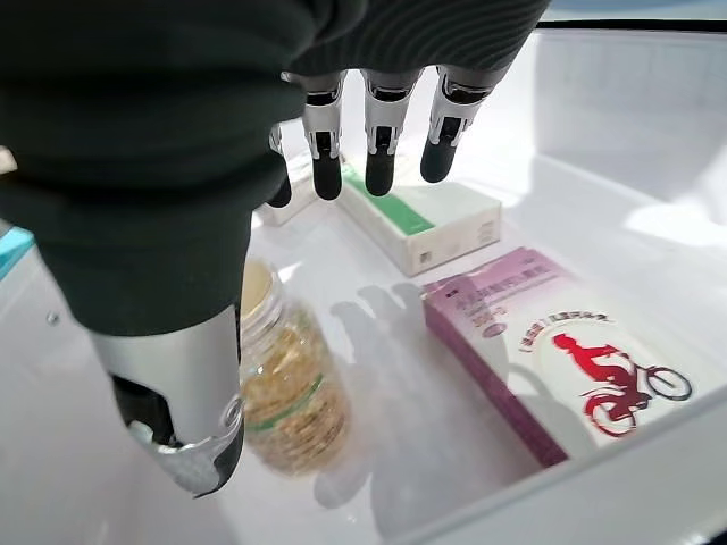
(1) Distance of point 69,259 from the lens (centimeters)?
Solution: 5.1 cm
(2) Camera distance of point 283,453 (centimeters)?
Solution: 15.0 cm
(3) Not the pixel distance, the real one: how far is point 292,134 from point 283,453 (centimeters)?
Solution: 37.0 cm
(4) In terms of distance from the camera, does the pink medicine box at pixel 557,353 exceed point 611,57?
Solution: no
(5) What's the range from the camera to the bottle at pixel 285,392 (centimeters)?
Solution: 13.8 cm
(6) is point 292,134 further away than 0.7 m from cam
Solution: no
